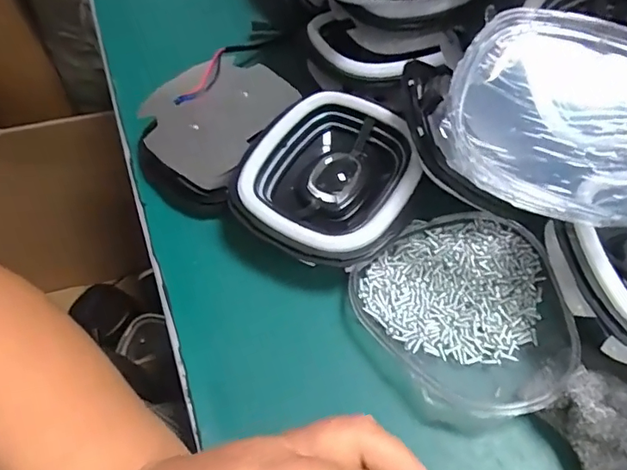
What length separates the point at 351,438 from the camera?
0.21 metres

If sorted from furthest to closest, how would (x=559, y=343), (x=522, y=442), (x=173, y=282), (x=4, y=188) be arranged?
1. (x=4, y=188)
2. (x=173, y=282)
3. (x=559, y=343)
4. (x=522, y=442)

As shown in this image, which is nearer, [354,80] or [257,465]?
[257,465]

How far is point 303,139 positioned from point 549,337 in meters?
0.23

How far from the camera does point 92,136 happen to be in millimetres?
879

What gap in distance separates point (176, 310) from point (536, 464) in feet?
0.86

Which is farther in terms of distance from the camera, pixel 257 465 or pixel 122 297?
pixel 122 297

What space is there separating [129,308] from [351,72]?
3.176ft

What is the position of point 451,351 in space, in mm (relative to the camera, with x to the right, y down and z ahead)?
(90, 76, 322)

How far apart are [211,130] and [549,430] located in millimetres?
333

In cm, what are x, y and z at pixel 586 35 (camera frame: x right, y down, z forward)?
(16.9, -12.3, 30.1)

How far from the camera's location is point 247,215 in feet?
1.14

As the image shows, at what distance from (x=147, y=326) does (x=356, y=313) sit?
91.2cm

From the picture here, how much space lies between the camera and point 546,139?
0.980 ft

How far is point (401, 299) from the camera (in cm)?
34.1

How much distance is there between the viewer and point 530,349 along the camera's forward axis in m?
0.32

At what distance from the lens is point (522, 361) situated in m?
0.32

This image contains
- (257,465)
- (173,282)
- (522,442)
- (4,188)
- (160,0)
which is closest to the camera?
(257,465)

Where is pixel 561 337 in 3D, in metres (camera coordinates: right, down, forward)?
(0.164, 0.068, 0.324)

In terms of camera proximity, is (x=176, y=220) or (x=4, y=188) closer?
(x=176, y=220)

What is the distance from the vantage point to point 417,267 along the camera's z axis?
1.166 feet

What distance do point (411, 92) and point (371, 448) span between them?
25.3 cm

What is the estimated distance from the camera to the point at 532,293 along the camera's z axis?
0.34 m
